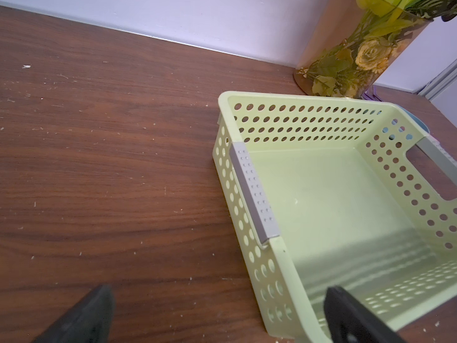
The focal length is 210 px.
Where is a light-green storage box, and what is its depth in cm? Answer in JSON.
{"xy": [340, 216], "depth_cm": 27.7}
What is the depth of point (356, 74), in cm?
39.3
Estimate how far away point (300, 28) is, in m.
0.456
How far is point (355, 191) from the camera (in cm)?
31.4
